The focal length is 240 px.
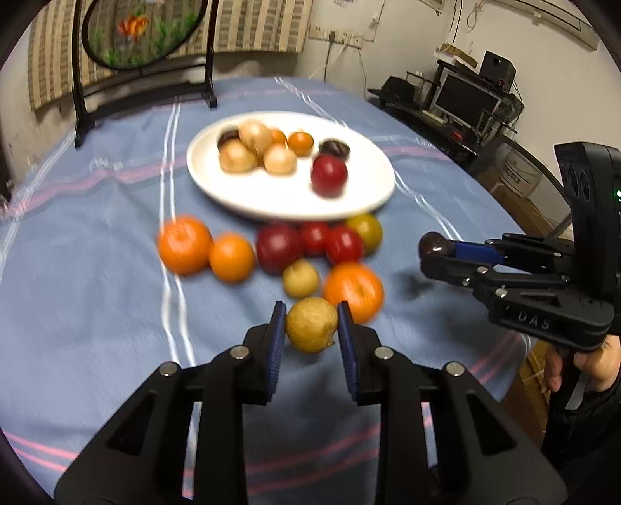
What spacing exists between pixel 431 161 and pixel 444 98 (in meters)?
1.30

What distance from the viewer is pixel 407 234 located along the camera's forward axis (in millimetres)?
250

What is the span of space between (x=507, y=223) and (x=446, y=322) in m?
0.29

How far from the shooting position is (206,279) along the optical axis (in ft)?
0.57

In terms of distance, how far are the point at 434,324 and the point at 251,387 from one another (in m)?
0.17

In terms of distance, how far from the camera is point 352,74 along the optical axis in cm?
113.3

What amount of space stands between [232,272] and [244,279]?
19mm

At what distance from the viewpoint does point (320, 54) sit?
3.239 feet

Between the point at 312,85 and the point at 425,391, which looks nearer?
the point at 425,391

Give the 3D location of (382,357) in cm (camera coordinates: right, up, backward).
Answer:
(2.4, -3.7, -7.2)

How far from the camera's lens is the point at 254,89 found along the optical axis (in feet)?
1.73

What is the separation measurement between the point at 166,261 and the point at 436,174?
414mm

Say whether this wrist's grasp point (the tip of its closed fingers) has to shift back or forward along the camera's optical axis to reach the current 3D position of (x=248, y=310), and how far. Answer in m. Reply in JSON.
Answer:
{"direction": "forward", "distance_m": 0.034}

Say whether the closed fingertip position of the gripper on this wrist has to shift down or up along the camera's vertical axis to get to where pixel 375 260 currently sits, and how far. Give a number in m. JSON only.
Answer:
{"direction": "up", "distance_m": 0.023}

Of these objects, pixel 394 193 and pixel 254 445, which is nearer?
pixel 254 445

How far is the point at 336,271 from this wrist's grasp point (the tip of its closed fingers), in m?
0.04

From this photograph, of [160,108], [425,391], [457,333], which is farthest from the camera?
[160,108]

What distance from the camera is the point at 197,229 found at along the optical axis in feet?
0.54

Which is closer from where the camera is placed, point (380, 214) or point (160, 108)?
point (380, 214)

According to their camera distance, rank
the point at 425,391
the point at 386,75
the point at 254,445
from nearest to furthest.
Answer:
the point at 425,391, the point at 254,445, the point at 386,75

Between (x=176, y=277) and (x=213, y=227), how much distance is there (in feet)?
0.21

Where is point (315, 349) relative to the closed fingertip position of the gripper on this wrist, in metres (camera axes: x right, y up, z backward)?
(0.003, -0.017, 0.018)

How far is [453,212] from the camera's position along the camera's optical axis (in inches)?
11.78

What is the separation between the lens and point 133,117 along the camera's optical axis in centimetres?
37.2

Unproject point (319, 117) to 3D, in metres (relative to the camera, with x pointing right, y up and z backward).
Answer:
(0.018, 0.263, -0.433)

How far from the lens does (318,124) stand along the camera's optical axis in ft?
1.17

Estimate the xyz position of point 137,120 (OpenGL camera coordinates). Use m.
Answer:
(-0.373, 0.273, -0.359)
